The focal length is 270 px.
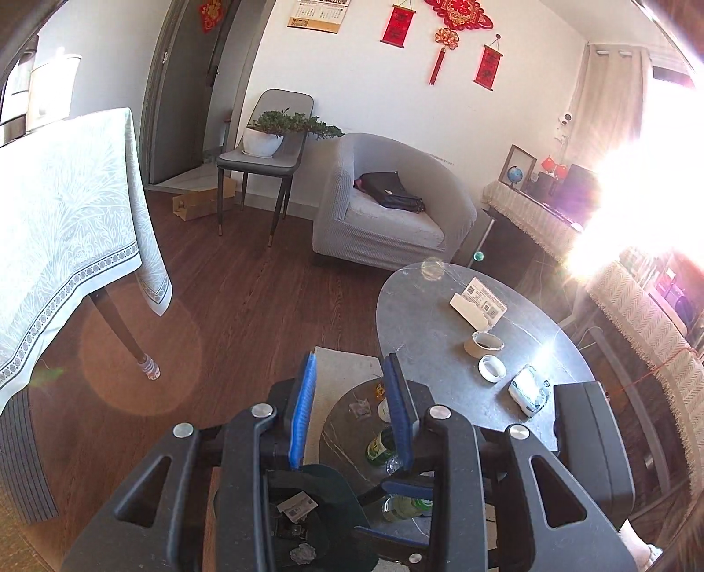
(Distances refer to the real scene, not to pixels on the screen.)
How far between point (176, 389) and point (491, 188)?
202.1 cm

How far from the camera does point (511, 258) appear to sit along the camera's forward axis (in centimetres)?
161.9

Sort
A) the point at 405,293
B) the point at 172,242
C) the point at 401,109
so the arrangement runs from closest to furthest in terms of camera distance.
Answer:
the point at 405,293, the point at 172,242, the point at 401,109

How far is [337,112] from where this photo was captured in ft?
4.497

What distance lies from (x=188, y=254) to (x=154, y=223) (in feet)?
1.507

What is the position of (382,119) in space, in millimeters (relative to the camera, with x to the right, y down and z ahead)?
(199, -1042, 1395)

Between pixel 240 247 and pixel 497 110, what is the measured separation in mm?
1810

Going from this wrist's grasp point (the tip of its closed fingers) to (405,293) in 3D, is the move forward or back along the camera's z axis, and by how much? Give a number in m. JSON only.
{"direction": "forward", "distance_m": 0.269}

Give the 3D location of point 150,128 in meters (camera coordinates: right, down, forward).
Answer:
(-1.531, -1.257, 1.361)

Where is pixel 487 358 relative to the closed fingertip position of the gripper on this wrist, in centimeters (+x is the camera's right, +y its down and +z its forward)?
(18.2, 5.4, 18.6)

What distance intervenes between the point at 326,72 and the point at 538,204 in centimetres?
142.8

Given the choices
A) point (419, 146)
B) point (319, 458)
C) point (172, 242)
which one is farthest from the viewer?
point (419, 146)

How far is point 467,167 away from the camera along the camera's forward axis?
1.548m

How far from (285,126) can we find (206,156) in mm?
1930

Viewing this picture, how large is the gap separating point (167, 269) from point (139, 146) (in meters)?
1.342

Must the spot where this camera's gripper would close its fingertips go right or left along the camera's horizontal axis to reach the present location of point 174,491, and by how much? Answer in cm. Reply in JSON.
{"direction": "left", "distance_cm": 4.4}

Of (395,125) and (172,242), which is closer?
(172,242)

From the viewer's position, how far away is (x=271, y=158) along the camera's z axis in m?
1.267

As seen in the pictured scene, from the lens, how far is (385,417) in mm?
622

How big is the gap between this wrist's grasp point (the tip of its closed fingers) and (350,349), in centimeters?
87.1

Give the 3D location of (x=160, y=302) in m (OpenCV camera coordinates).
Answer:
(-0.406, 0.024, 0.480)

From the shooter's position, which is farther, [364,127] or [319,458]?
[364,127]

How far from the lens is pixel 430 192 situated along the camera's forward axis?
135.4 cm

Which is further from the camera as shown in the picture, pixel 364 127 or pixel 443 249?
pixel 364 127

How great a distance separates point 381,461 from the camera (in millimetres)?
511

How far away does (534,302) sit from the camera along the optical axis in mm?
1561

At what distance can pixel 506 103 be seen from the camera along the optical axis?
4.049 ft
